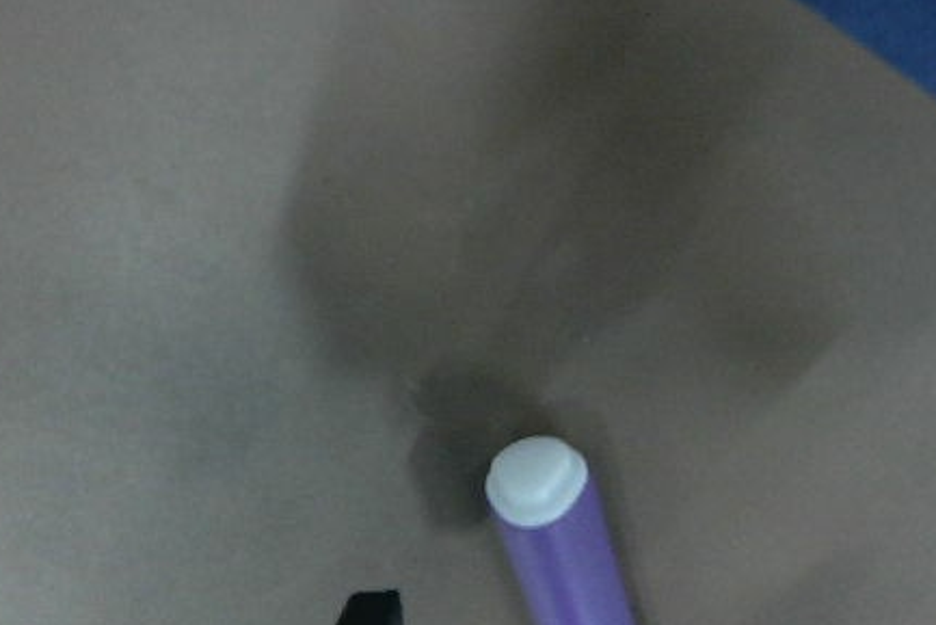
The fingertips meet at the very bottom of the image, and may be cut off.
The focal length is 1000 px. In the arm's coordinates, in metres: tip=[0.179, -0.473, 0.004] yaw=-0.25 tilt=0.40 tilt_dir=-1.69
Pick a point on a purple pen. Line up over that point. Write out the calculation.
Purple pen: pixel (543, 498)
Spot straight below the gripper: (665, 564)
Error right in the picture ~ -0.019 m
Error up in the picture ~ 0.027 m
Picture right, in the arm's axes = (cos(yaw), sin(yaw)) = (cos(-0.25), sin(-0.25)) = (0.969, -0.247)
Picture up, in the arm's axes = (-sin(yaw), cos(yaw)) = (0.247, 0.969)
Move = error right * picture right + error up * picture up = -0.019 * (0.969, -0.247) + 0.027 * (0.247, 0.969) = (-0.012, 0.031) m
New position = tip + move = (0.179, -0.473) + (-0.012, 0.031) = (0.167, -0.442) m
Length of the move = sqrt((-0.012)**2 + 0.031**2) = 0.033 m
Lined up before the move (within 0.02 m)? 0.033 >= 0.02, so no
